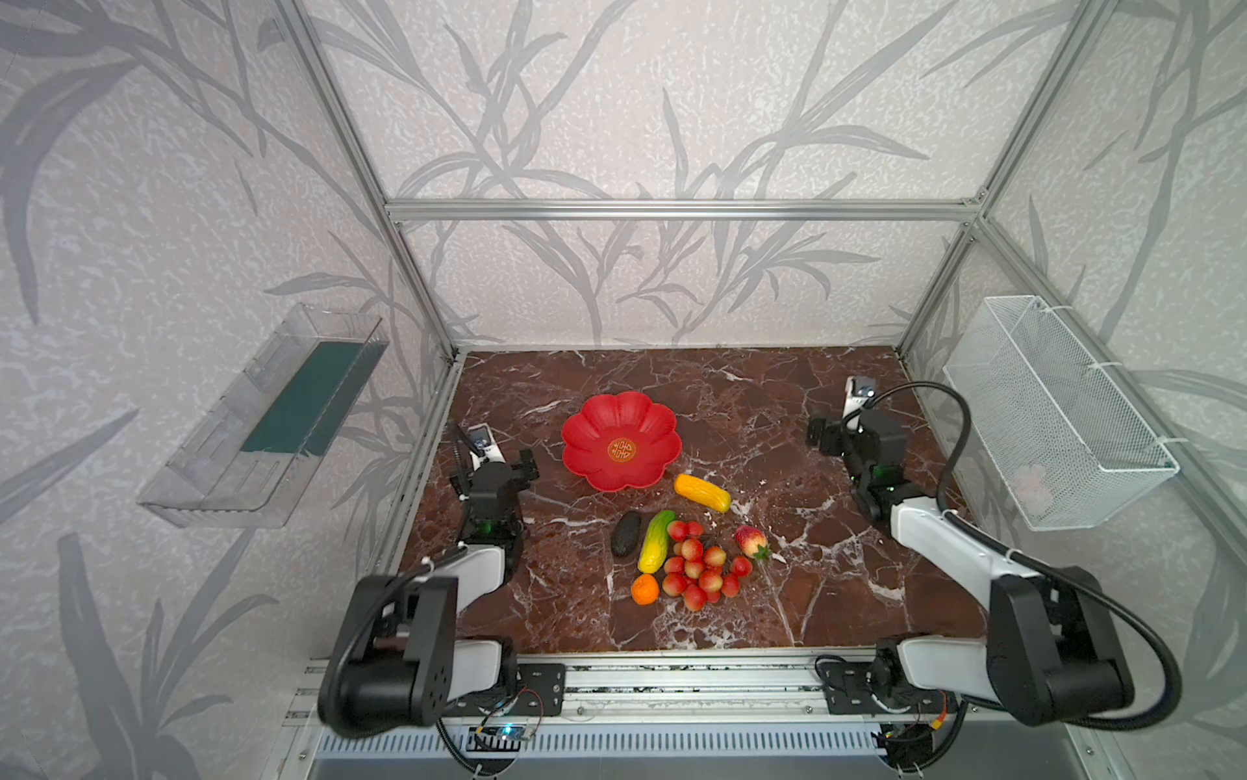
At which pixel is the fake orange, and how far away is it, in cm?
(644, 589), 81.6 cm
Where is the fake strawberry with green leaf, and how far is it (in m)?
(753, 542), 0.867 m
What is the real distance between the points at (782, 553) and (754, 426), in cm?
29.3
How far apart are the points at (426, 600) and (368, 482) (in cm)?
60.2
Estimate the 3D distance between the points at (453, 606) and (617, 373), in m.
0.770
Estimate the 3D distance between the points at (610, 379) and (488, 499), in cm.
55.9
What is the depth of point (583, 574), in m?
0.875
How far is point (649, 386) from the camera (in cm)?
116.4
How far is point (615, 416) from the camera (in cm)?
108.5
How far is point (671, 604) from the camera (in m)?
0.843
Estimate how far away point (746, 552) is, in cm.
87.0
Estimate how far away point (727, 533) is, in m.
0.928
